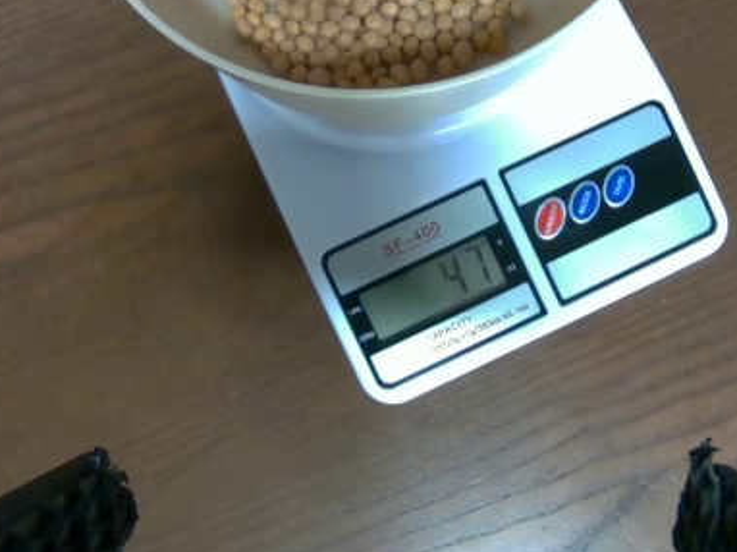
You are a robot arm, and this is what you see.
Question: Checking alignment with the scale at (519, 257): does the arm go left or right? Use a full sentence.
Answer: Relative to my fingers, the scale at (519, 257) is on my right.

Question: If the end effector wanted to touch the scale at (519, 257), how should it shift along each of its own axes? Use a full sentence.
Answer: The fingertips will meet the scale at (519, 257) after a gripper-frame move of 4.2 cm to the right, 2.4 cm down and 14.1 cm forward.

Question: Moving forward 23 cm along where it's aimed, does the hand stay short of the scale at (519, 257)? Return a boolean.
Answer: False

